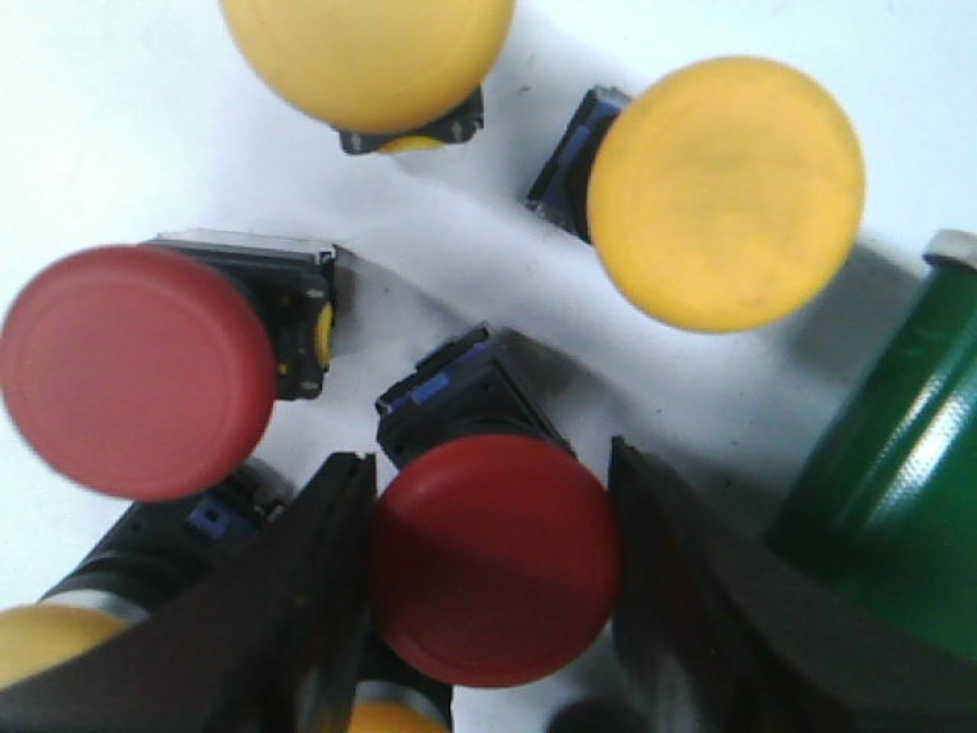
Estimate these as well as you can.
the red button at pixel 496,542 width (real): 4 centimeters.
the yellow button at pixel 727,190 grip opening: 4 centimeters.
